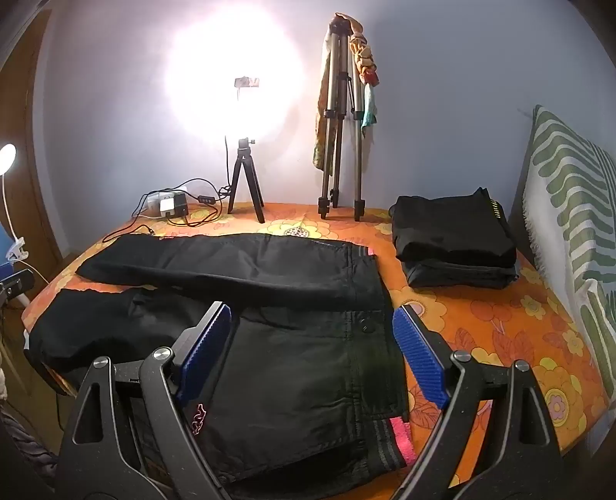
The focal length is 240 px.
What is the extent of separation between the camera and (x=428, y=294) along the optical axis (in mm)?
330

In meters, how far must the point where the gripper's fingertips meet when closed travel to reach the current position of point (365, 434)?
0.139

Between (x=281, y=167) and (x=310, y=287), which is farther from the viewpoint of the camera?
(x=281, y=167)

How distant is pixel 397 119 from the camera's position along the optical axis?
51.0 cm

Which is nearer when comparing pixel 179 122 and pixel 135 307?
pixel 135 307

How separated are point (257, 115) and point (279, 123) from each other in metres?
0.064

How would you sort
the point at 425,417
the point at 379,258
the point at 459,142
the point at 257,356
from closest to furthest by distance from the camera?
the point at 425,417 < the point at 257,356 < the point at 379,258 < the point at 459,142

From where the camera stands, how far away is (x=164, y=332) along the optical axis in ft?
0.795

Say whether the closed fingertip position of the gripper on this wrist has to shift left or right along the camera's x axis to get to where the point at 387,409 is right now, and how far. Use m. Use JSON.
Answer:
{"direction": "right", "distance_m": 0.072}

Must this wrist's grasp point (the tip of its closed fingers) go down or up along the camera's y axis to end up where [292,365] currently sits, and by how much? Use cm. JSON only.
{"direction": "down", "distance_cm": 9.2}

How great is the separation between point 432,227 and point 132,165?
0.981 m

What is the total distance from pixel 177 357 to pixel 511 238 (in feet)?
1.445

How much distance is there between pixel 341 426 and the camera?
0.160m

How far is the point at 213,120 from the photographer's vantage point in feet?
1.880

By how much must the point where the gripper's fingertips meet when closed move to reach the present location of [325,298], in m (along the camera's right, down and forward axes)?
(0.019, 0.033, 0.170)

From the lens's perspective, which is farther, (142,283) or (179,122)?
(179,122)

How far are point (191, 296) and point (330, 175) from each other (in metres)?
0.410

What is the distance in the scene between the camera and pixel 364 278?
351 mm

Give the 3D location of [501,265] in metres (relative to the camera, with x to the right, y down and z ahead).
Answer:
(0.310, 0.034, 0.291)

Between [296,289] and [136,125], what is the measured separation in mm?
830

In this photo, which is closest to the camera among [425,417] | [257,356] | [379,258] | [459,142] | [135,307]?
[425,417]

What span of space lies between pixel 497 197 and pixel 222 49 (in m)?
0.892

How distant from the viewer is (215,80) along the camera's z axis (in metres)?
0.509

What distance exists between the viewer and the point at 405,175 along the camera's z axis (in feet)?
1.883

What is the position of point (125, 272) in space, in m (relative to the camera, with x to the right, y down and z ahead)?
(-0.340, 0.052, 0.341)

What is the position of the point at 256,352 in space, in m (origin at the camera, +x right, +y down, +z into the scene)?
(-0.060, 0.121, 0.243)

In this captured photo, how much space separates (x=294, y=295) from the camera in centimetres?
30.0
